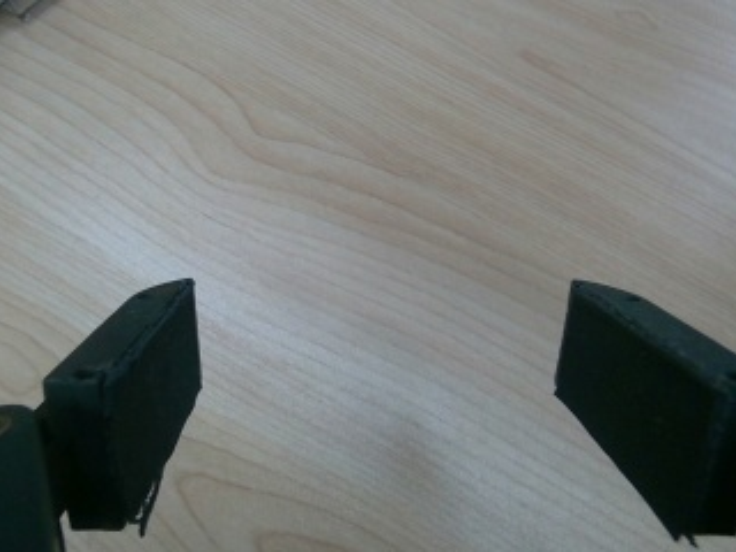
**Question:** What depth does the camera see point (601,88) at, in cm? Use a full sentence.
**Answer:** Along the camera's viewing axis, point (601,88) is 23.1 cm out.

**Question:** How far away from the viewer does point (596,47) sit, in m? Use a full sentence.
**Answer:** The camera sees point (596,47) at a depth of 0.242 m.

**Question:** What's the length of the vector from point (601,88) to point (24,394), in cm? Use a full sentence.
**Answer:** A straight line from point (601,88) to point (24,394) would be 25.7 cm long.

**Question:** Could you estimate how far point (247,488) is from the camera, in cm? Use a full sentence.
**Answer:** The estimated depth of point (247,488) from the camera is 14.5 cm.

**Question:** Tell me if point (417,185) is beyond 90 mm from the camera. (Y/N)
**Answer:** Y.

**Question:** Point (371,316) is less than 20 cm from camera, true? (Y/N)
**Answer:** Y.

